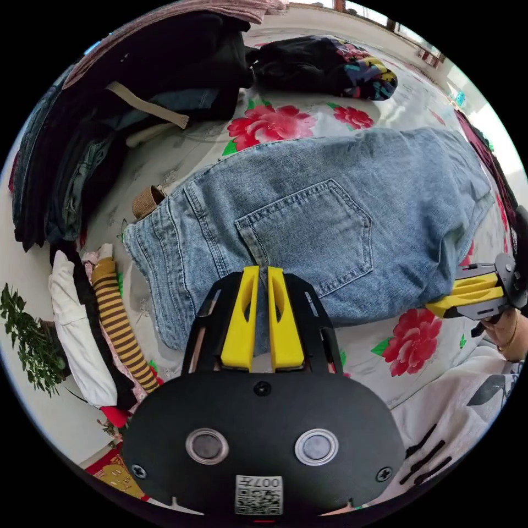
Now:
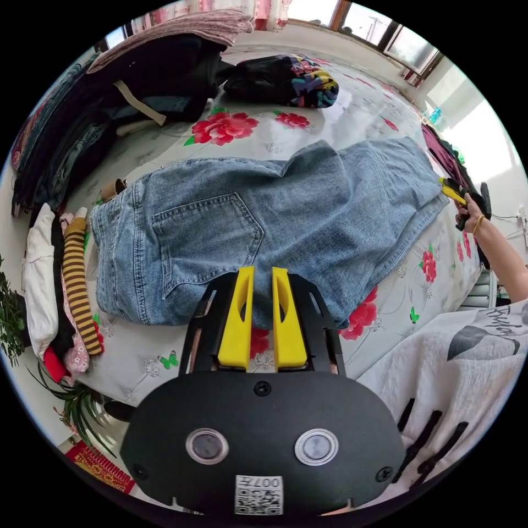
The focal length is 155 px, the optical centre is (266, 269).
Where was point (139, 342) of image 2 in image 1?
hidden
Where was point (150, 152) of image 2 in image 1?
[177, 168]
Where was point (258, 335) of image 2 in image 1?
hidden
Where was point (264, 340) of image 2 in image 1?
hidden
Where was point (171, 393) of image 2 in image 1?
on the gripper
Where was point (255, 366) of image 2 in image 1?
hidden
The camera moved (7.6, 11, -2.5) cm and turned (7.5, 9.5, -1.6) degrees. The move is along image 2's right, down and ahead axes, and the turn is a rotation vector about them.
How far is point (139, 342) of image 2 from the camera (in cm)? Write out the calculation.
Same point in image 1: hidden, so can't triangulate
Estimated depth ~ 18.8 cm
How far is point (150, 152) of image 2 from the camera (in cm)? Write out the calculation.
Same point in image 1: (177, 168)
Lens distortion: too large to triangulate
Estimated depth ~ 23.1 cm
